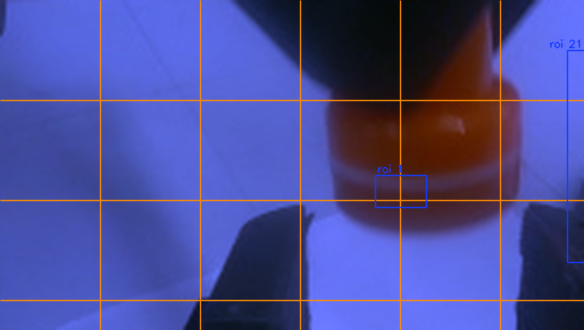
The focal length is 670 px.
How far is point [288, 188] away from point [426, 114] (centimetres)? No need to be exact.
About 14 cm
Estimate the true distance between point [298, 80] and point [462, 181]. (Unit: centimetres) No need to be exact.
About 19 cm
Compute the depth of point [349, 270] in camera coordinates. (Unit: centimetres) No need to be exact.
About 19 cm
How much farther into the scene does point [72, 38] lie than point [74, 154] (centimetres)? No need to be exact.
About 6 cm
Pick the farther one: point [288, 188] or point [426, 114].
Point [288, 188]
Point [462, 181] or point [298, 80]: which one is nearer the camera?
Point [462, 181]
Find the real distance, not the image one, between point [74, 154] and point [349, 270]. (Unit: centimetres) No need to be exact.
About 11 cm
